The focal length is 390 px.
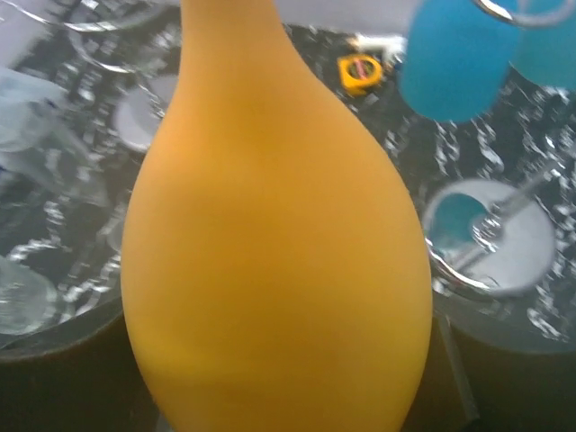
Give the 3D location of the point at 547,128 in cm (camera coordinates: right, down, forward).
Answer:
(33.9, -11.4, 50.6)

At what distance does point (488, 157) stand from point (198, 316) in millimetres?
514

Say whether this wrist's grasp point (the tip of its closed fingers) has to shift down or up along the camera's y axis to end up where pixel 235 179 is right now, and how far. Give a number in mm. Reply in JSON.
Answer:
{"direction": "up", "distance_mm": 25}

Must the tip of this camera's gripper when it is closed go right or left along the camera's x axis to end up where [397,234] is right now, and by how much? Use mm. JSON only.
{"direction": "right", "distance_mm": 28}

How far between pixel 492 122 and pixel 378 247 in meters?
0.533

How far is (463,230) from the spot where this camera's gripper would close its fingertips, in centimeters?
35.0

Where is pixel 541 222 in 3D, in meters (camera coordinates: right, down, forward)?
(0.282, 0.008, 0.430)

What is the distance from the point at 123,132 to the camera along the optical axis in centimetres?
55.6

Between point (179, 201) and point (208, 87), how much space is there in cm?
2.0

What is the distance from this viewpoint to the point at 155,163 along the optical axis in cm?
7.3

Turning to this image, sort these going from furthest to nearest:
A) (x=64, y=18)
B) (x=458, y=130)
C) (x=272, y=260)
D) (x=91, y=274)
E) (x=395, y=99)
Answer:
(x=64, y=18) > (x=395, y=99) > (x=458, y=130) > (x=91, y=274) > (x=272, y=260)

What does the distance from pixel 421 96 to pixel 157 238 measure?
0.969 feet

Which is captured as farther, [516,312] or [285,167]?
[516,312]

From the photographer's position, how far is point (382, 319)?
0.224 ft

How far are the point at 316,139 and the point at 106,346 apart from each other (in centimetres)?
5.3

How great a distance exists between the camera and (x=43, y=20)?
0.790 m

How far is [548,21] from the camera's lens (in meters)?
0.249

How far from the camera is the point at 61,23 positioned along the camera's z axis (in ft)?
2.351

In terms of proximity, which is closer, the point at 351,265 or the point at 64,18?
the point at 351,265

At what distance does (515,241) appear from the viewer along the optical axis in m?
0.421

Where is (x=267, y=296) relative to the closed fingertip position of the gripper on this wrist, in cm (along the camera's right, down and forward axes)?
(0.5, -0.6, -8.5)

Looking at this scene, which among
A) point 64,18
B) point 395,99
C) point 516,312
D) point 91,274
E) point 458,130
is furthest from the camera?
point 64,18

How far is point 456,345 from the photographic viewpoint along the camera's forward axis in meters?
0.068

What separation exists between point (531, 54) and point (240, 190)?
28.9 centimetres

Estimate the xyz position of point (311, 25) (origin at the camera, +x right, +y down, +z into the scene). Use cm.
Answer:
(3.9, -31.2, 64.1)

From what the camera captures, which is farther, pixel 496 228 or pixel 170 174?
pixel 496 228

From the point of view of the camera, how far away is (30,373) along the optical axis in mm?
42
